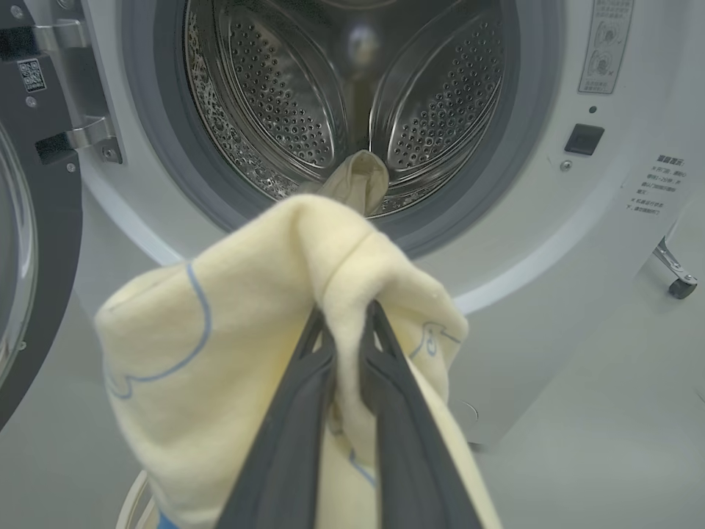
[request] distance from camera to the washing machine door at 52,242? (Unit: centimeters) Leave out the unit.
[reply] 27.0
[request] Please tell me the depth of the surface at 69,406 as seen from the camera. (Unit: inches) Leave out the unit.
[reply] 20.2
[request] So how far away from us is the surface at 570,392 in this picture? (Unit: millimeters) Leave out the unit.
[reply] 636
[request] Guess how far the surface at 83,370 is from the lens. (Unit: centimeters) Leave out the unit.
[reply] 55.4
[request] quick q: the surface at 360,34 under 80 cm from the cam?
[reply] yep
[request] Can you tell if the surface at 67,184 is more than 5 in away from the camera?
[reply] yep
